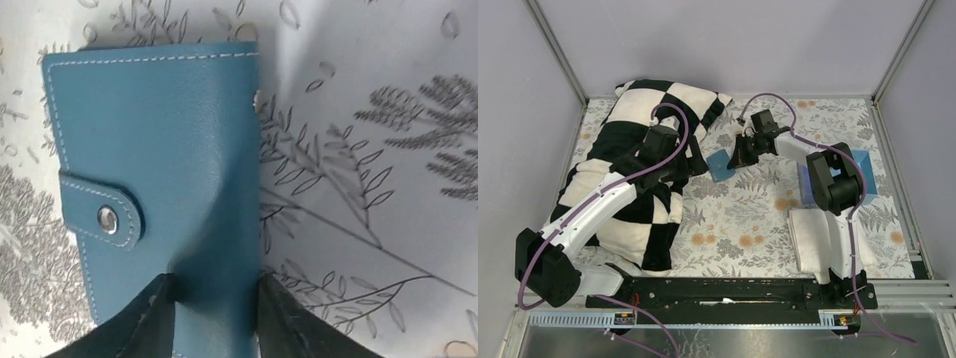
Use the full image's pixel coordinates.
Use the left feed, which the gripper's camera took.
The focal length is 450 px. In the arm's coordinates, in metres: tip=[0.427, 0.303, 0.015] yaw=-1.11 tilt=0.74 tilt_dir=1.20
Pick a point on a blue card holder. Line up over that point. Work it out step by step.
Blue card holder: pixel (160, 138)
Going straight down, the gripper lands at: (216, 280)
Gap right in the image ≈ -0.011 m
Gap up in the image ≈ 0.048 m
Image right, in the arm's axes = (cos(yaw), sin(yaw)) = (cos(-1.11), sin(-1.11)) = (0.445, -0.896)
Image up, in the arm's axes = (-sin(yaw), cos(yaw)) = (0.896, 0.445)
Move = gap right * image right + gap up * image up = -0.011 * (0.445, -0.896) + 0.048 * (0.896, 0.445) = (0.038, 0.031) m
Target = tip + move = (0.427, 0.303) + (0.038, 0.031) = (0.465, 0.334) m
Distance to move = sqrt(0.038^2 + 0.031^2) = 0.049 m
Already lined up (within 0.02 m)? 0.049 >= 0.02, so no
